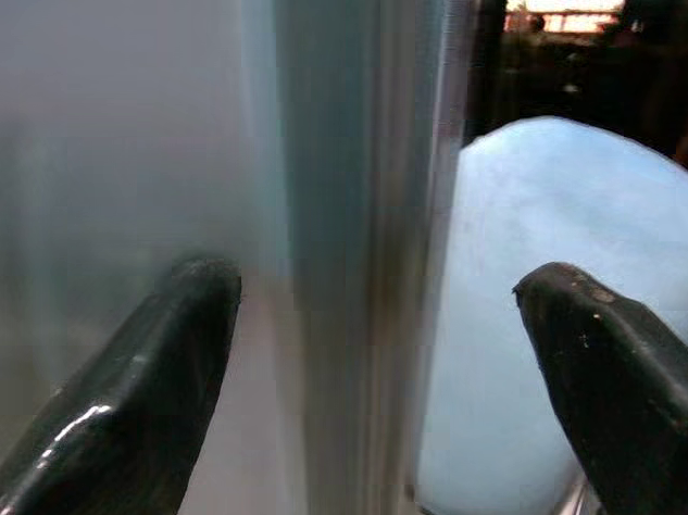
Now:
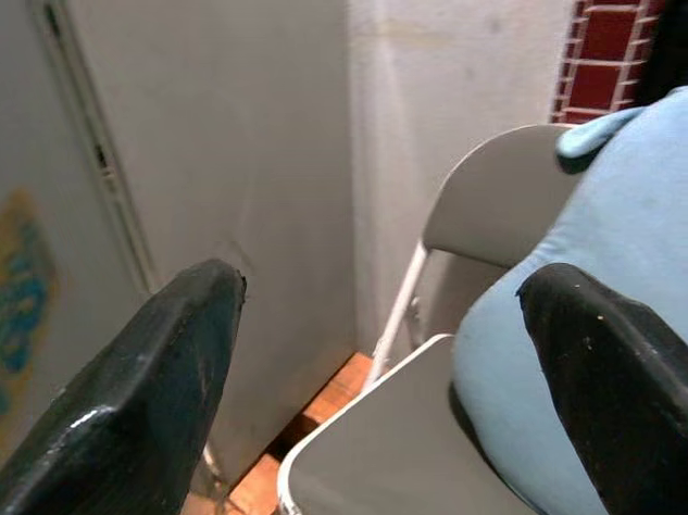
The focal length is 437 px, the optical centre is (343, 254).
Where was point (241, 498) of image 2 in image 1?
out of view
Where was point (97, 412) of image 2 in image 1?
on the gripper
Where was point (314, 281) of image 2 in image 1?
hidden
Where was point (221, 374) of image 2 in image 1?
on the gripper
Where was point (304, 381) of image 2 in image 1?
hidden
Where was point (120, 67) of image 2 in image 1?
out of view
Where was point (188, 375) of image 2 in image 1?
on the gripper
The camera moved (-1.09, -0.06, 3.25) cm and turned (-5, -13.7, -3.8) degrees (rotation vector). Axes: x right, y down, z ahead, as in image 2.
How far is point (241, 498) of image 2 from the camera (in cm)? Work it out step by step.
Same point in image 1: out of view, so can't triangulate
Estimated depth ≈ 77.1 cm
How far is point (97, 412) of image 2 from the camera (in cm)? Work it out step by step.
Same point in image 1: it moves with the camera, so can't triangulate
Estimated depth ≈ 5.6 cm
